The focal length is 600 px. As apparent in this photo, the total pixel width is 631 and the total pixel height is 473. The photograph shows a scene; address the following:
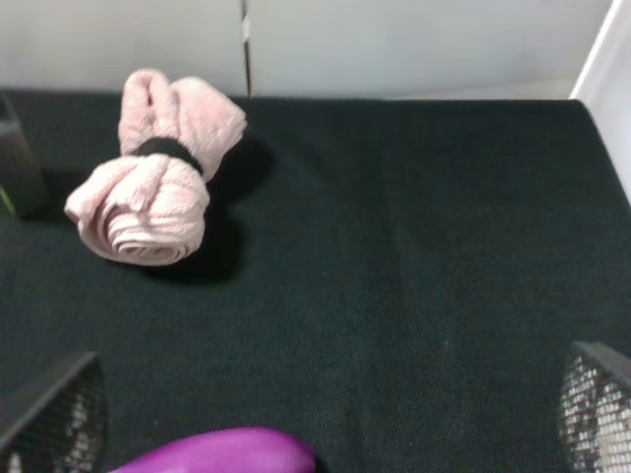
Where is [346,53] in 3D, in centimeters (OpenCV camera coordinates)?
(3.0, -19.3, 63.4)

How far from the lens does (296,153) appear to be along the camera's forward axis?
0.59 m

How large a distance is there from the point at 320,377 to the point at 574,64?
461mm

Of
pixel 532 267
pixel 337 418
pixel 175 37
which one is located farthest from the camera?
pixel 175 37

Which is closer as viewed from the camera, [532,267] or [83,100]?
[532,267]

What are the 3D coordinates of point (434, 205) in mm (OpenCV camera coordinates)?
(108, -30, 556)

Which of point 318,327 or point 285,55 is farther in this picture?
point 285,55

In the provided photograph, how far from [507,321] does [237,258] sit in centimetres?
22.6

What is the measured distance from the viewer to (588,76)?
2.180 feet

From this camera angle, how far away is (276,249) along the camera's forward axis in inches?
20.21

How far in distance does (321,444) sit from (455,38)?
43.4 cm

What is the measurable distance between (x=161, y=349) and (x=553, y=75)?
512 millimetres

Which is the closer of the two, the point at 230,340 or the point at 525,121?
the point at 230,340

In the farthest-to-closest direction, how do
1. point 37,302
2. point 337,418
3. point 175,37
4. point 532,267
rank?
point 175,37
point 532,267
point 37,302
point 337,418

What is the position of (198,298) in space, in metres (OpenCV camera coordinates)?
(-0.095, 0.048, 0.479)

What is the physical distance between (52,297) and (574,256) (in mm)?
435

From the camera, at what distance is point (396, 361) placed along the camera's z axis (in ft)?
1.49

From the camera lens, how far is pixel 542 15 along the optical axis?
2.014 ft

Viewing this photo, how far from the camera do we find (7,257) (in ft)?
1.62

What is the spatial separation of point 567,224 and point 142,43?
44.7cm

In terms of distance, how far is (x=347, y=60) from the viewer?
0.64m

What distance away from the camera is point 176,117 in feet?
1.68

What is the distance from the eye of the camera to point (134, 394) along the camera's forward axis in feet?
1.40
